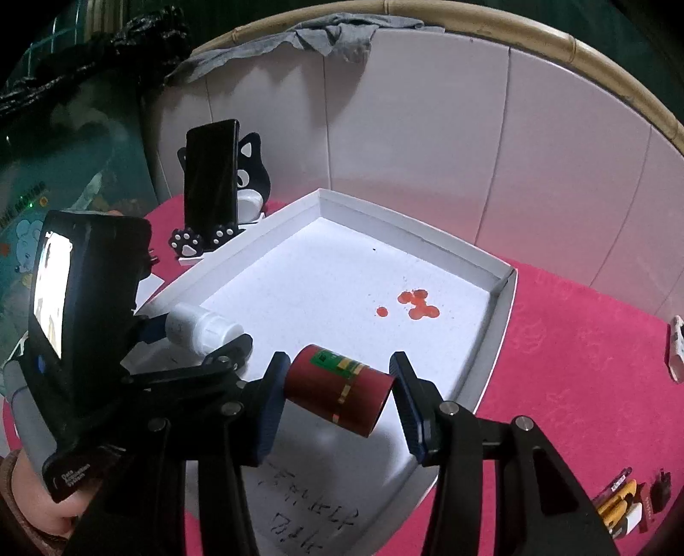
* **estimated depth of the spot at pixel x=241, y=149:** 27 cm
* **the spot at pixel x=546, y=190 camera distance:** 20 cm
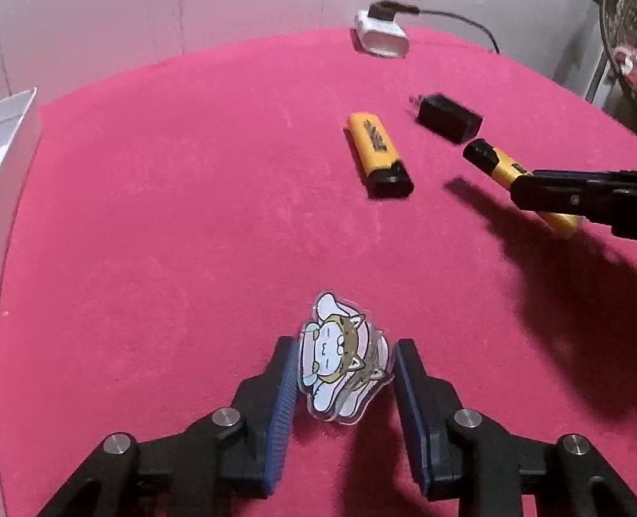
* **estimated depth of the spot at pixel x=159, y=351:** 13 cm
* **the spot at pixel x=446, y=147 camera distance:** 24 cm
